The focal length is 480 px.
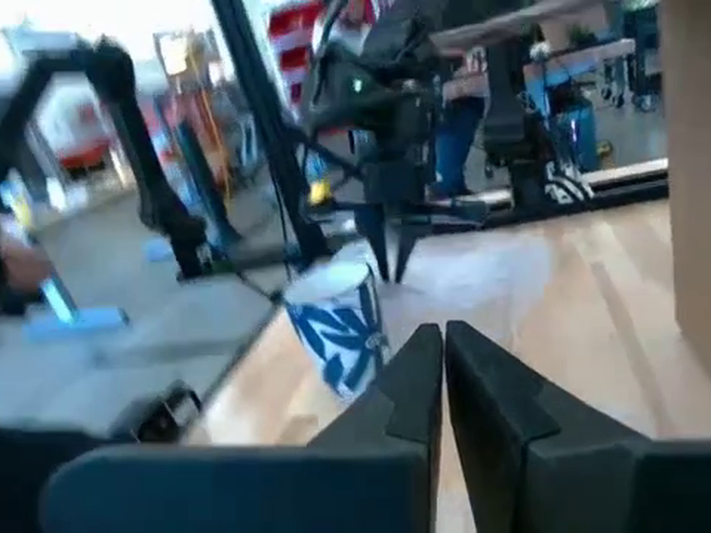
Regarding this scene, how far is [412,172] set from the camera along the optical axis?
17.74 inches

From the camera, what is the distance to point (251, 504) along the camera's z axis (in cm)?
3.5

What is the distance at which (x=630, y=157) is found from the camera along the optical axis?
2.714 metres

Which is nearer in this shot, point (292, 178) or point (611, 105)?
point (292, 178)

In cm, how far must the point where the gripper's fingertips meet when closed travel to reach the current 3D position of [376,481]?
7.6

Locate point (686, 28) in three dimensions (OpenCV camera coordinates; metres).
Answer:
(0.203, -0.146, 0.275)

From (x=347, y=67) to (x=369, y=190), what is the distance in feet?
0.360

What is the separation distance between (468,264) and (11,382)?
2349 mm

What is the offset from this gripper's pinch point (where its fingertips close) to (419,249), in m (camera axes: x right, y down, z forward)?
(0.079, -0.045, 0.622)

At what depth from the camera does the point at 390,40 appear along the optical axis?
462 millimetres

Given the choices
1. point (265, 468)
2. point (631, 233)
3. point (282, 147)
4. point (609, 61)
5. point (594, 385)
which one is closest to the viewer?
point (265, 468)

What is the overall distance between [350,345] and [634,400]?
0.228 metres

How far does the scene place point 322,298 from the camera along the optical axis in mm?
408

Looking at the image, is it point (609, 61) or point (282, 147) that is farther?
point (609, 61)

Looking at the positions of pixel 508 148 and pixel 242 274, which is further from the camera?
pixel 242 274

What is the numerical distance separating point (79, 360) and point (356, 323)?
7.258 feet

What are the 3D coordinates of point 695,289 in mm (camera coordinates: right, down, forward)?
(250, 17, 330)

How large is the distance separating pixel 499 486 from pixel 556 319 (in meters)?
0.434

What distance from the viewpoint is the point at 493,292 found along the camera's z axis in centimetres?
54.4

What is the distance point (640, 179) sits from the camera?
683mm

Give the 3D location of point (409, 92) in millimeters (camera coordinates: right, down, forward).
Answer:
(53, -167, 459)

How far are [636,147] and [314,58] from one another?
2991 millimetres

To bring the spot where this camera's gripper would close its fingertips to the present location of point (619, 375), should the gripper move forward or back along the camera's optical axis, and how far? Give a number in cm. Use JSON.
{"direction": "forward", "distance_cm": 25.6}

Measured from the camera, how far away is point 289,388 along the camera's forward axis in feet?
1.604

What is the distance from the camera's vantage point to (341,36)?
0.430 m

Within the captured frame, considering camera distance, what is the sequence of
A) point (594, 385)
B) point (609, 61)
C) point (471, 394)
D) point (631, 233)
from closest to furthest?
1. point (471, 394)
2. point (594, 385)
3. point (631, 233)
4. point (609, 61)

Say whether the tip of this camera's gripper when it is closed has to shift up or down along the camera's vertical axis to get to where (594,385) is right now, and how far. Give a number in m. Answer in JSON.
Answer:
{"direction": "down", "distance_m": 0.075}
